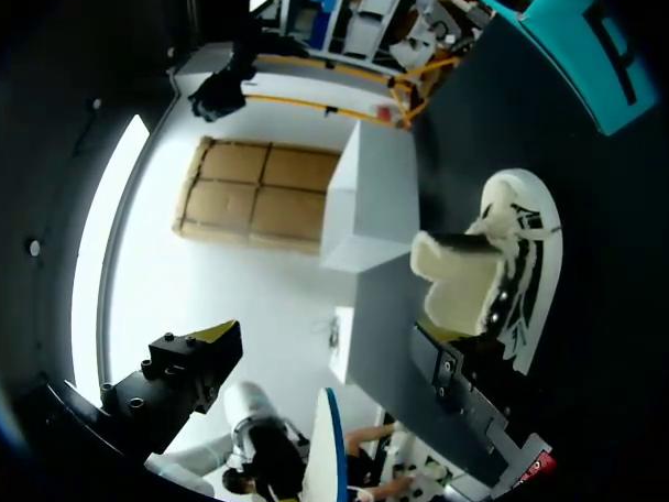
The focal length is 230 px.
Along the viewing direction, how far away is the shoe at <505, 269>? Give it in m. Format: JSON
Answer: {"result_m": 0.146}
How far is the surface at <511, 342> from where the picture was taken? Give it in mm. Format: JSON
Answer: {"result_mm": 148}
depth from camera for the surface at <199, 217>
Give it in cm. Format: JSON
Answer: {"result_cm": 139.2}
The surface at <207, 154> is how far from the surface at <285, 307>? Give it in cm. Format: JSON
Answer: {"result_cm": 130.0}
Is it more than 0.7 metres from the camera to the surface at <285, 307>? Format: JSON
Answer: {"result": true}
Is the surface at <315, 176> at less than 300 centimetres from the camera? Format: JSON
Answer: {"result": true}
